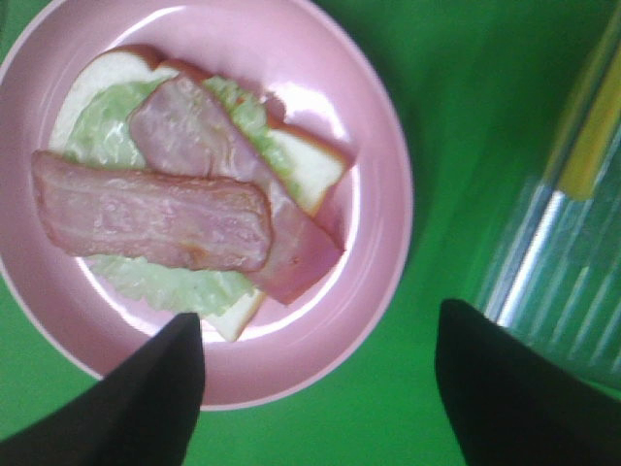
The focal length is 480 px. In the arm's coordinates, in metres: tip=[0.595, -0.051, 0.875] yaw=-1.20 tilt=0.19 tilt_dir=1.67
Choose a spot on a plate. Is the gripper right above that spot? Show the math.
Plate: pixel (283, 48)
Going straight down, the gripper lands at: (351, 199)
Error right in the image: about -0.034 m
Error up in the image: about 0.070 m
Image right, in the arm's axes = (cos(yaw), sin(yaw)) = (cos(-1.20), sin(-1.20)) = (0.362, -0.932)
Image up, in the arm's axes = (-sin(yaw), cos(yaw)) = (0.932, 0.362)
Move = error right * image right + error up * image up = -0.034 * (0.362, -0.932) + 0.070 * (0.932, 0.362) = (0.053, 0.057) m
New position = tip + move = (0.595, -0.051) + (0.053, 0.057) = (0.648, 0.006) m
Length of the move = sqrt(0.053^2 + 0.057^2) = 0.078 m
Lined up (within 0.02 m)? 0.078 >= 0.02, so no
